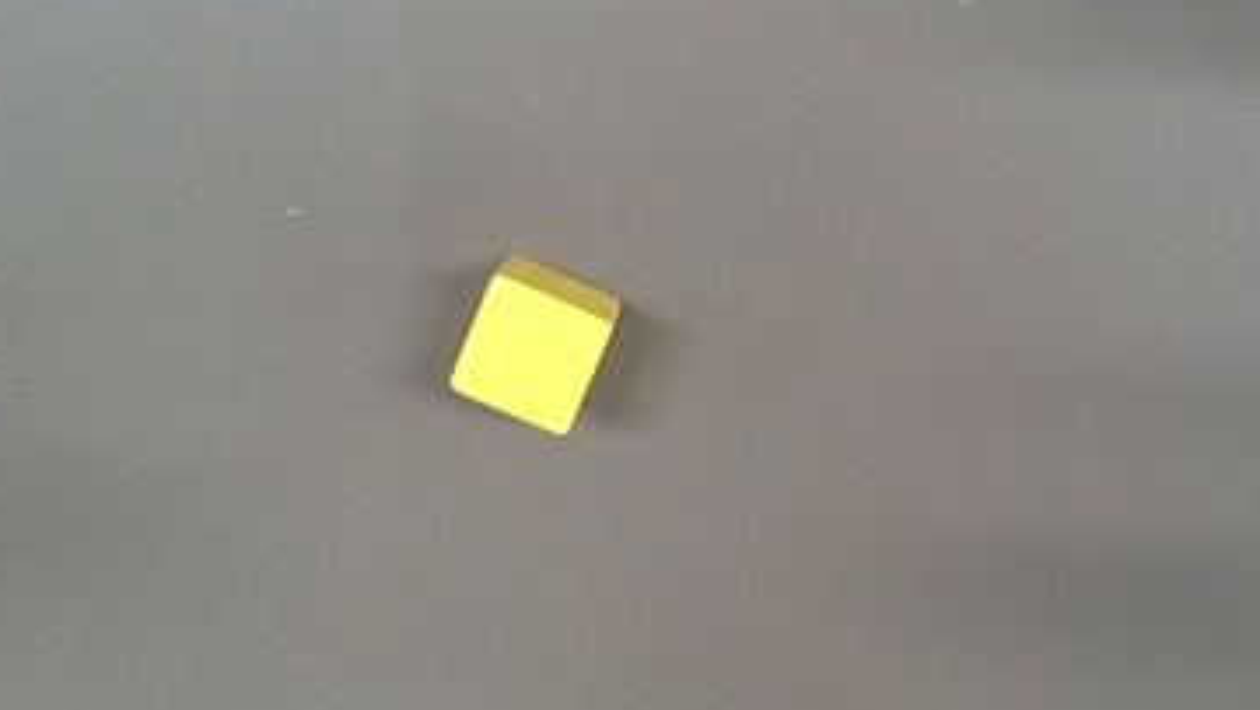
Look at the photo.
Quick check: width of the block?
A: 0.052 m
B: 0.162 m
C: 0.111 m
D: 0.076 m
A
